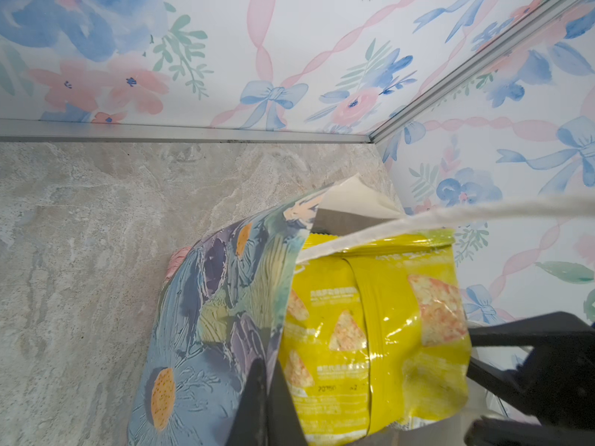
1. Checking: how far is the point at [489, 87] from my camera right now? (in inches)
It's roughly 27.3 in from the lens.
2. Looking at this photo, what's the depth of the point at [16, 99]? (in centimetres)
I'd say 24.9 cm.
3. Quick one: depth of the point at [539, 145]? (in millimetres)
655 mm.
